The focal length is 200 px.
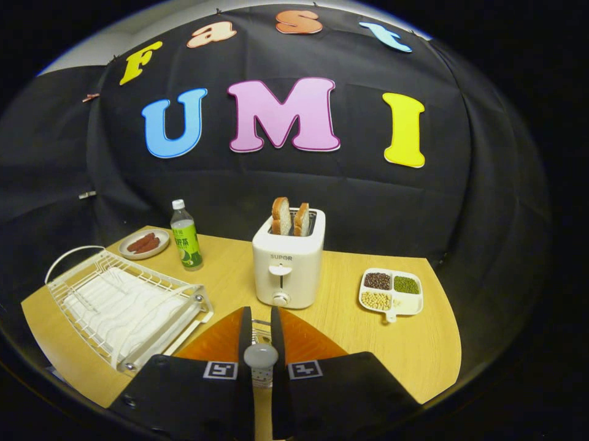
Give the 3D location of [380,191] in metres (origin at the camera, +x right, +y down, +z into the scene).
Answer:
(0.285, -0.110, 0.613)

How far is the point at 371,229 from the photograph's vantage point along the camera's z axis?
66.5 cm

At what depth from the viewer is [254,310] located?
356 millimetres

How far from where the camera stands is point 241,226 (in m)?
0.69

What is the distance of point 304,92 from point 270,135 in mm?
201

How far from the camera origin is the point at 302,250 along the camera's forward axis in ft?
1.01

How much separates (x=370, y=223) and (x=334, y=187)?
19.0 centimetres

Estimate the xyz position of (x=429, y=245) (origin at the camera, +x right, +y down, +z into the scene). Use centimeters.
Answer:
(55.4, 10.7, 67.7)

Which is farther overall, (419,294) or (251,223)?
(251,223)

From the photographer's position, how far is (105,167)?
0.62 m

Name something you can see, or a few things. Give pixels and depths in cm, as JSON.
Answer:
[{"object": "spoon", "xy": [261, 357], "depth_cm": 7.0}, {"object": "bottle", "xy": [187, 235], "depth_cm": 42.4}, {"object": "worktop", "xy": [393, 349], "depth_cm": 24.6}]

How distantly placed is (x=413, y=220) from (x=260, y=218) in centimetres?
55.1

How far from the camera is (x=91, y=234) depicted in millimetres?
615

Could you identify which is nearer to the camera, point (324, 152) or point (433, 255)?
point (324, 152)

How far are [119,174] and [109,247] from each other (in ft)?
1.36

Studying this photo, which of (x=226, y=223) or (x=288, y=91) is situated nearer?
(x=288, y=91)

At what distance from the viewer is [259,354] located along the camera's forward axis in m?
0.07

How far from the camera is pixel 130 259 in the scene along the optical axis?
1.518 ft
